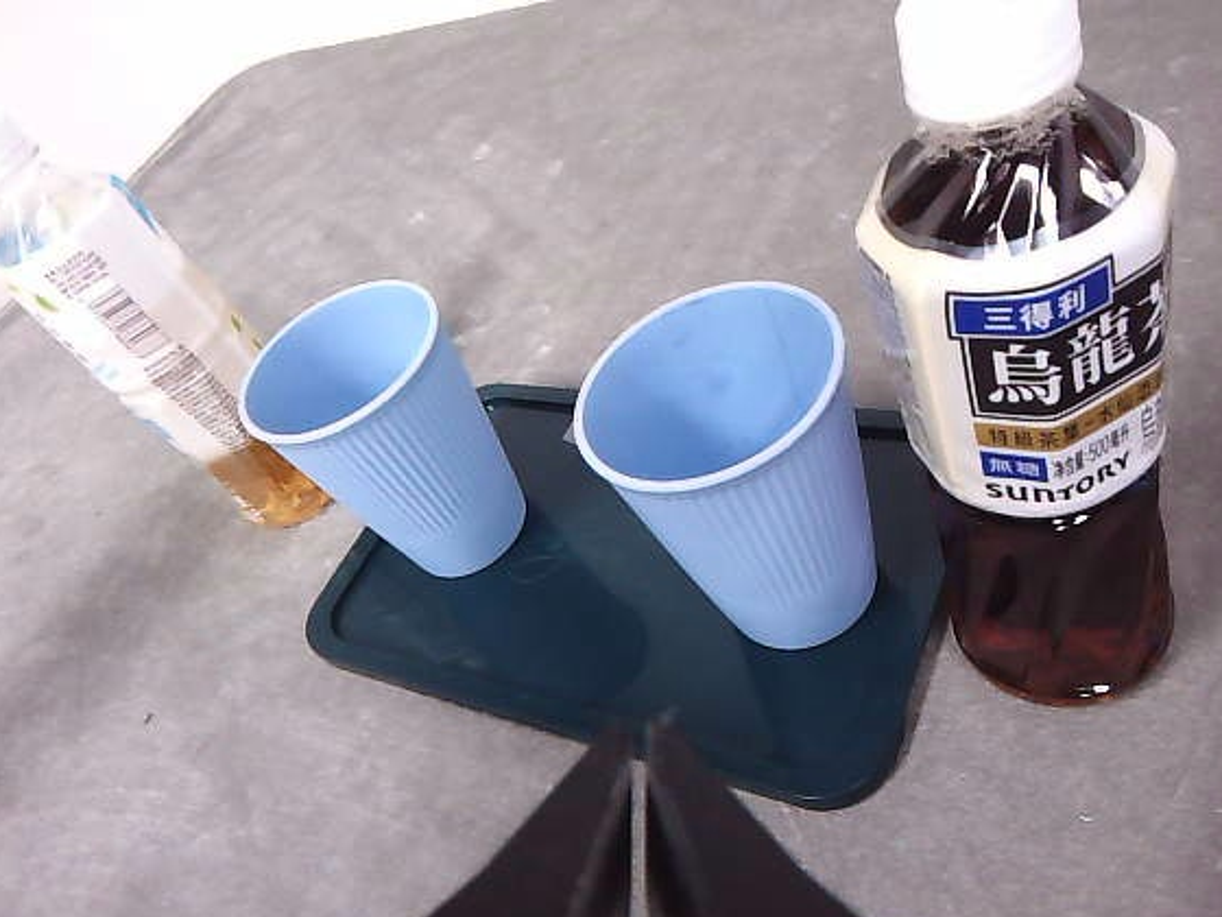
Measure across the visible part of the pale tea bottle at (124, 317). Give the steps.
Real size ≈ 5.7 cm
Opposite edges: (81, 360), (186, 256)
Size in pixels = √((186 − 81)² + (360 − 256)²) = 148 px
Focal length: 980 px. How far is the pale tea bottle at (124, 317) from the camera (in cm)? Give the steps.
Distance = focal length × real size / size in pixels = 980 × 5.7 / 148 = 37.7 cm
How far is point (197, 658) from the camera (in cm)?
44.3
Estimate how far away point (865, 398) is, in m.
0.394
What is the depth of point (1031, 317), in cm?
18.5
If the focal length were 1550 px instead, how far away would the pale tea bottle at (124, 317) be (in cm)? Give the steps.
Distance = focal length × real size / size in pixels = 1550 × 5.7 / 148 = 59.7 cm
